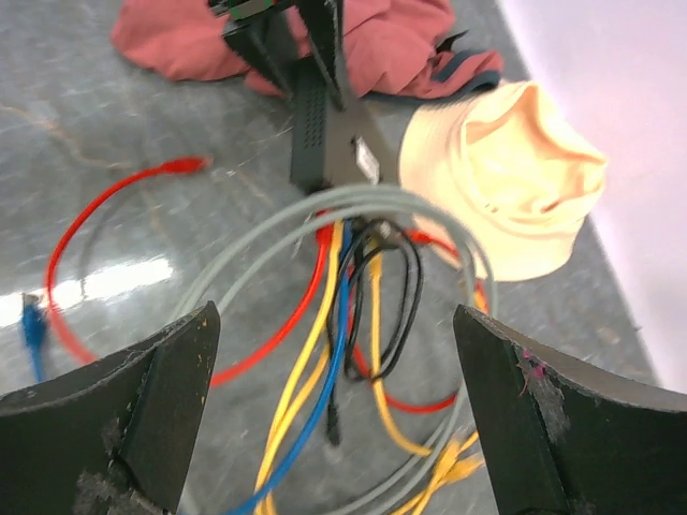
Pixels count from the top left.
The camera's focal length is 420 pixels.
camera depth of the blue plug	12.8in
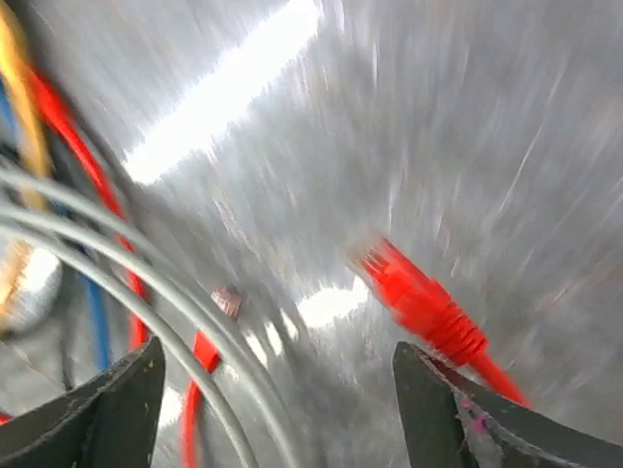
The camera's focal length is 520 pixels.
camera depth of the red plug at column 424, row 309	7.6in
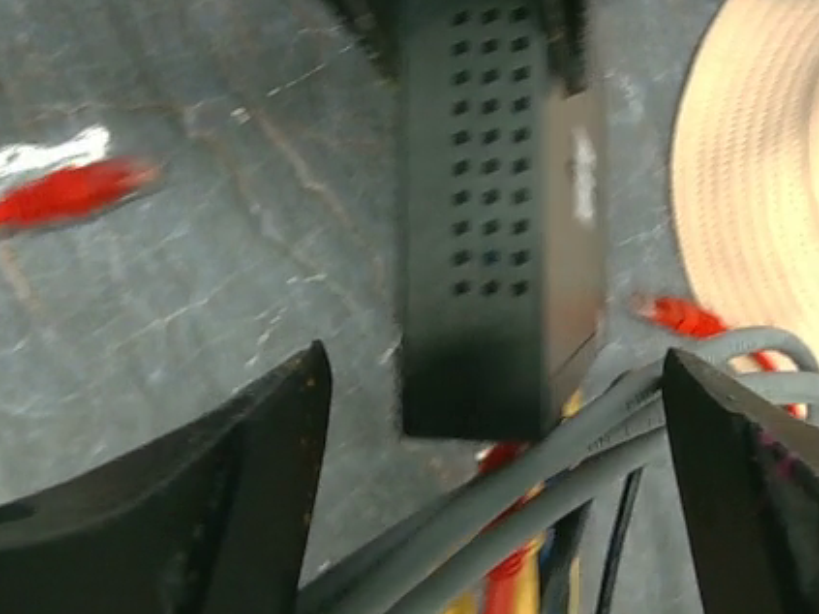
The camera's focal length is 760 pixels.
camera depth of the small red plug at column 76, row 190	9.4in
